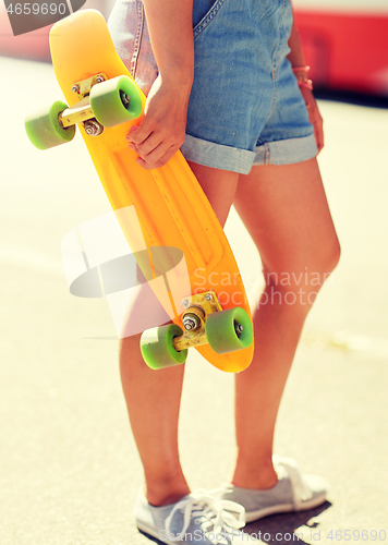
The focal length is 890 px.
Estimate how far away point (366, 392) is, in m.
1.734
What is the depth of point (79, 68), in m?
1.203
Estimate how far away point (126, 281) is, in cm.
133.5
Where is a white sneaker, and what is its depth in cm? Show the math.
Position in the image: (280, 493)
Edges: (219, 497), (327, 483)
Apparent size = sqrt((327 - 219)^2 + (497 - 483)^2) = 109 px
True size ≈ 17.3 cm
Depth = focal length * true size / apparent size = 890 * 17.3 / 109 = 141.3 cm
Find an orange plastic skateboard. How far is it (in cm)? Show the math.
Position in the image: (150, 196)
Edges: (59, 23), (235, 370)
Apparent size = sqrt((235 - 59)^2 + (370 - 23)^2) = 389 px
True size ≈ 53.5 cm
Depth = focal length * true size / apparent size = 890 * 53.5 / 389 = 122.4 cm
